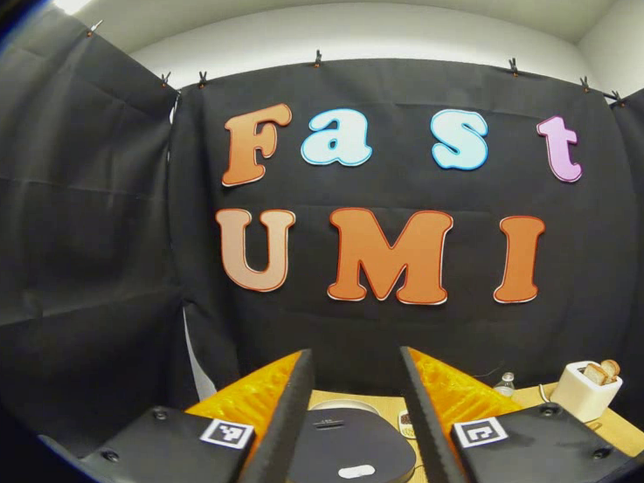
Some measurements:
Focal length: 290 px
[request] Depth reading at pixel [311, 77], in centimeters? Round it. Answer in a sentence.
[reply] Pixel [311, 77] lies at roughly 92 cm from the camera.
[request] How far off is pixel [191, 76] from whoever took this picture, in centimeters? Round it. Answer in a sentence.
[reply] Pixel [191, 76] has a depth from the camera of 106 cm.
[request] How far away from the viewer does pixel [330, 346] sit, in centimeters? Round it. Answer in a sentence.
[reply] From the viewpoint of this photo, pixel [330, 346] is 90 cm away.
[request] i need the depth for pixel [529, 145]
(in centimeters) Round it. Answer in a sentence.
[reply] Pixel [529, 145] sits 70 cm from the camera.
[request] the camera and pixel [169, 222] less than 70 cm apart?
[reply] no
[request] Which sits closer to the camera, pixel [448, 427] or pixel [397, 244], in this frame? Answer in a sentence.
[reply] Depth-wise, of pixel [448, 427] and pixel [397, 244], the nearer is pixel [448, 427].
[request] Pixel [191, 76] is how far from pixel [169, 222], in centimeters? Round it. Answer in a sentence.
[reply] distance from pixel [169, 222] to pixel [191, 76] is roughly 83 cm
